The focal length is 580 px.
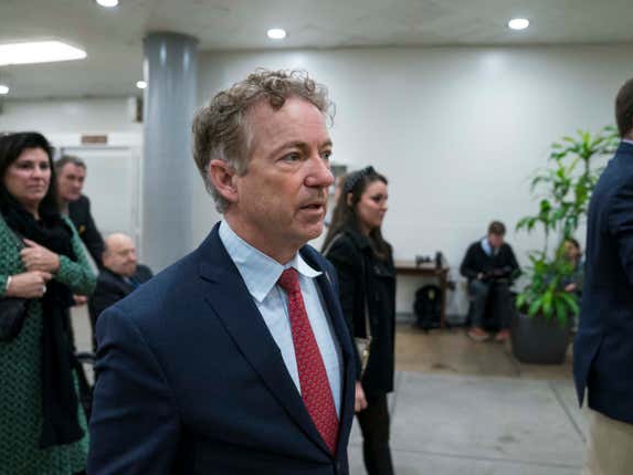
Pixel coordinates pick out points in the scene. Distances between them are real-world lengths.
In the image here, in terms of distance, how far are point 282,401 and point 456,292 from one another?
6656mm

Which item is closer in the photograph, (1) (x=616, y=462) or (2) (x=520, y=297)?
(1) (x=616, y=462)

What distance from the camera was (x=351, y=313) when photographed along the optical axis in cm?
235

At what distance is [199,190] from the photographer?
7.61m

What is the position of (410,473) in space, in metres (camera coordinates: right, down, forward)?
(0.51, 1.28, 3.13)

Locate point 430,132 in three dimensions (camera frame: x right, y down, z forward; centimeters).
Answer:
(142, -132, 725)

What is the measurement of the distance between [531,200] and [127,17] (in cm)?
510

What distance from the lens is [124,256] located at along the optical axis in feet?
10.4

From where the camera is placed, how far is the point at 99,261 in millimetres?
3656

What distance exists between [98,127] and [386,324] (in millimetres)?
9164

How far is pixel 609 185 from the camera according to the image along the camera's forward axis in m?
1.78

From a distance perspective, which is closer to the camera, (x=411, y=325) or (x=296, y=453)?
(x=296, y=453)

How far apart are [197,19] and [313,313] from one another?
5716 millimetres

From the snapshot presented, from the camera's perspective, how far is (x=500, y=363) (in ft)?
18.0

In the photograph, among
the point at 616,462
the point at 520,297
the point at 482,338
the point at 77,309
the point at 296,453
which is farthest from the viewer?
the point at 77,309

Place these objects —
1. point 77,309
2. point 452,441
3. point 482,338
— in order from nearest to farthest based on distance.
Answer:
1. point 452,441
2. point 482,338
3. point 77,309

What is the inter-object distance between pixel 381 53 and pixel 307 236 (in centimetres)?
668

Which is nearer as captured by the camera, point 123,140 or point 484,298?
point 484,298

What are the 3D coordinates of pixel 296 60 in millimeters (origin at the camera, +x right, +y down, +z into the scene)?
(-255, -2263, 7347)

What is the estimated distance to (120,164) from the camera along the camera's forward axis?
8562 mm

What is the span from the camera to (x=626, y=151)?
181 centimetres

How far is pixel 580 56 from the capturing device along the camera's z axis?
22.8 feet

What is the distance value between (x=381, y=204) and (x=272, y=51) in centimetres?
541
